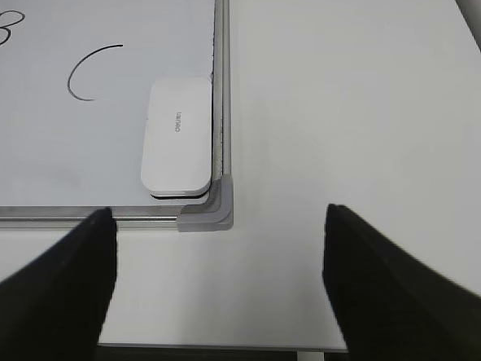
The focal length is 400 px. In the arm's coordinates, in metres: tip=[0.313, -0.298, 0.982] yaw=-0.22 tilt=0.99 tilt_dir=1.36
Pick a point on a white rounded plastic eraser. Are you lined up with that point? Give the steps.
White rounded plastic eraser: at (176, 165)
Going straight down, the gripper lands at: (216, 335)
Gap right in the image ≈ -0.034 m
Gap up in the image ≈ 0.127 m
Image right, in the arm's axes = (cos(yaw), sin(yaw)) = (cos(-0.22), sin(-0.22)) = (0.976, -0.218)
Image up, in the arm's axes = (-sin(yaw), cos(yaw)) = (0.218, 0.976)
Move = gap right * image right + gap up * image up = -0.034 * (0.976, -0.218) + 0.127 * (0.218, 0.976) = (-0.005, 0.131) m
New position = tip + move = (0.313, -0.298) + (-0.005, 0.131) = (0.308, -0.167) m
Distance to move = sqrt((-0.005)^2 + 0.131^2) = 0.131 m
Lined up (within 0.02 m)? 0.131 >= 0.02, so no
